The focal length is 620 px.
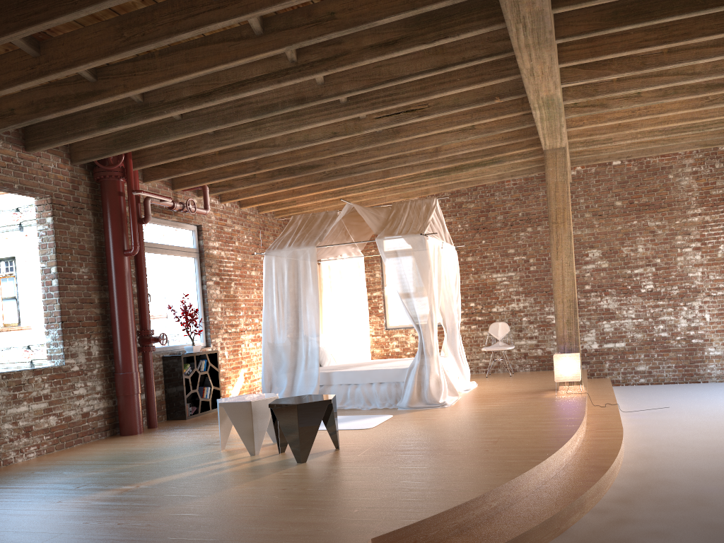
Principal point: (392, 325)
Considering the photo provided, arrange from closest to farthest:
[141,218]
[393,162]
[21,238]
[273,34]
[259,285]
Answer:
[273,34], [141,218], [393,162], [259,285], [21,238]

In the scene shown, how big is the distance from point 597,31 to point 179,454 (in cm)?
524

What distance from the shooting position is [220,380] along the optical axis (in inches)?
349

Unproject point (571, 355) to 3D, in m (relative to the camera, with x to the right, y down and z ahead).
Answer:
(2.19, 0.37, 7.65)

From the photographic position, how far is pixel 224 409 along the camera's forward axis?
557 cm

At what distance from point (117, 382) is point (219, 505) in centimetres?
373

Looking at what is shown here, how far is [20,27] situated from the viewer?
409cm

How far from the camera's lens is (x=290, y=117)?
22.1 feet

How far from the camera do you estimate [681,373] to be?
10.0 metres

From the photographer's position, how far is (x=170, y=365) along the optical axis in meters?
8.11

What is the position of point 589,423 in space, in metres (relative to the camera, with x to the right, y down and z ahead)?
(2.11, 1.05, 6.68)

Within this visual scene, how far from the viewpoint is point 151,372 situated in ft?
24.9

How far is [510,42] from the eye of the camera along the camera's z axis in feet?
17.9

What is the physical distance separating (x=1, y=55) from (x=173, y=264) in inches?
156

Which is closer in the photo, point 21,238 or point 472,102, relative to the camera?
point 472,102

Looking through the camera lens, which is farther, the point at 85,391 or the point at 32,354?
the point at 32,354

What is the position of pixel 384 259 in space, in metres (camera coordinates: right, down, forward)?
(-0.11, -0.83, 7.79)

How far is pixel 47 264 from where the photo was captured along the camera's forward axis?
6659 mm

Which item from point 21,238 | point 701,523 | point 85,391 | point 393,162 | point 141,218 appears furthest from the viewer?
point 21,238

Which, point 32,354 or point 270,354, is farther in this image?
point 32,354

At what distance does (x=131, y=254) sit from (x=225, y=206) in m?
2.92

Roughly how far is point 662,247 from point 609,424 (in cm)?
469

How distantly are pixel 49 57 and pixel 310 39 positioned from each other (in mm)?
1996
